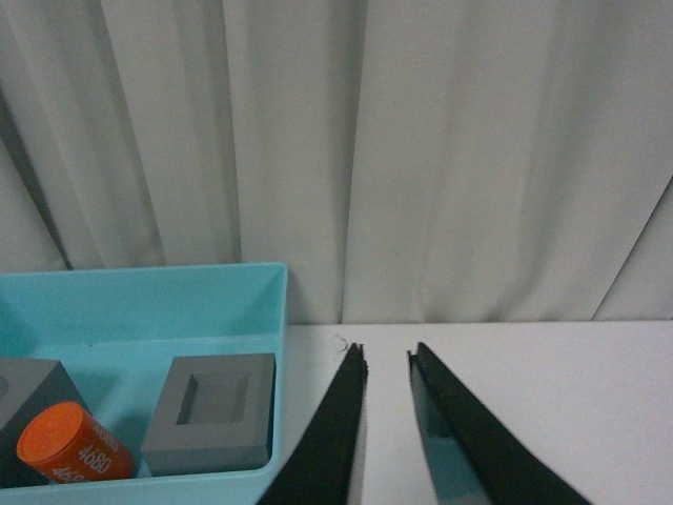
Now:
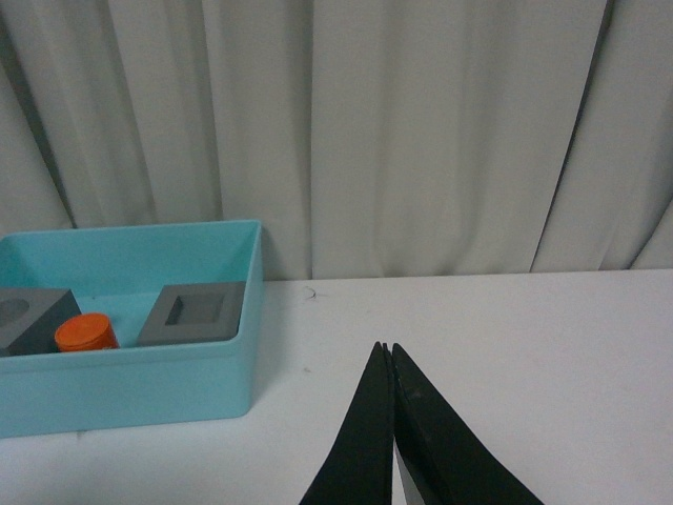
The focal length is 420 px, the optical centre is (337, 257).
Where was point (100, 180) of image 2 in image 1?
[95, 216]
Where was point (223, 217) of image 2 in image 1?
[242, 256]
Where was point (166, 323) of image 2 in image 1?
[178, 422]
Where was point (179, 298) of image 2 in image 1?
[193, 378]
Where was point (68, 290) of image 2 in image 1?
[56, 362]
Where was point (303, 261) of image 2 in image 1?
[332, 304]
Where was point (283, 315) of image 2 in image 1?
[311, 375]
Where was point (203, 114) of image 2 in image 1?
[221, 140]
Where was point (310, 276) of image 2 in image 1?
[340, 320]
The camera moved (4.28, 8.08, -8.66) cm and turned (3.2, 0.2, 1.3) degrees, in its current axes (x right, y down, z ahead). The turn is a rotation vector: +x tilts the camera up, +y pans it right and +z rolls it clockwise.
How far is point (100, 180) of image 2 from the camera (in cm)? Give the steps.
Match in image 1: (95, 216)
Lens distortion: small
Without the rotation = (95, 216) rotated by (-3.2, -0.2, -1.3) degrees = (93, 245)
Shift in y = 245 - 180 = 65 px
Pixels from centre = 245 - 257 = -12 px
Depth = (focal length * move down - pixels from centre * move ahead) / shift = (420 * 8.08 - (-12) * (-8.66)) / 65 = (3393.6 - 103.92) / 65 = 3289.68 / 65 = 50.6 cm
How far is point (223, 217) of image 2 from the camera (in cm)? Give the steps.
Match in image 1: (242, 256)
Lens distortion: small
Without the rotation = (242, 256) rotated by (-3.2, -0.2, -1.3) degrees = (241, 282)
Shift in y = 282 - 217 = 65 px
Pixels from centre = 282 - 257 = 25 px
Depth = (focal length * move down - pixels from centre * move ahead) / shift = (420 * 8.08 - 25 * (-8.66)) / 65 = (3393.6 - (-216.5)) / 65 = 3610.1 / 65 = 55.5 cm
